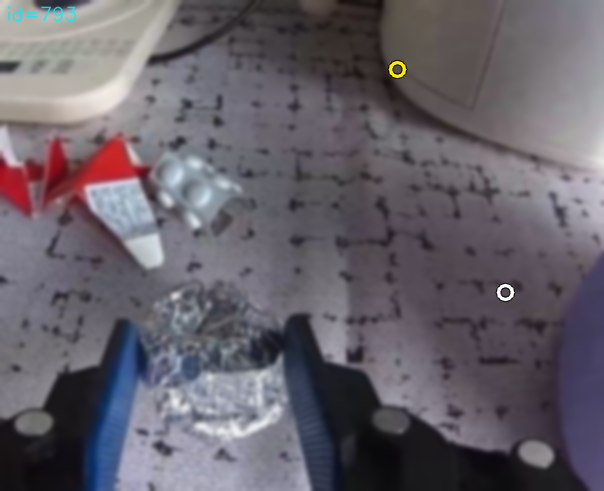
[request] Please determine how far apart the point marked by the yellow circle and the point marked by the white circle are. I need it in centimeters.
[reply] approximately 15.1 centimetres
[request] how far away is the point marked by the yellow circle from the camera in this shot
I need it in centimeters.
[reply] approximately 29.2 centimetres
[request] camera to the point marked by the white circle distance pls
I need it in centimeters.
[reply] approximately 22.4 centimetres
